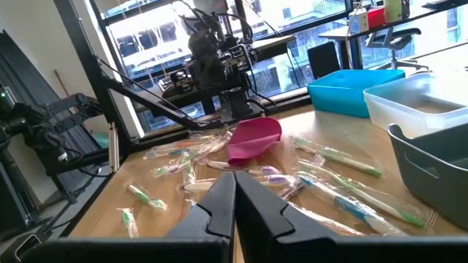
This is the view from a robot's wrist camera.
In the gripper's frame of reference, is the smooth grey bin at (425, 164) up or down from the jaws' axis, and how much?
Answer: Down: 2.6 inches
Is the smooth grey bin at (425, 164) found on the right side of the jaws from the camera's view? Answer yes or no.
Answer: Yes
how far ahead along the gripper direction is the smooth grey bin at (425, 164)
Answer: Around 5.7 inches
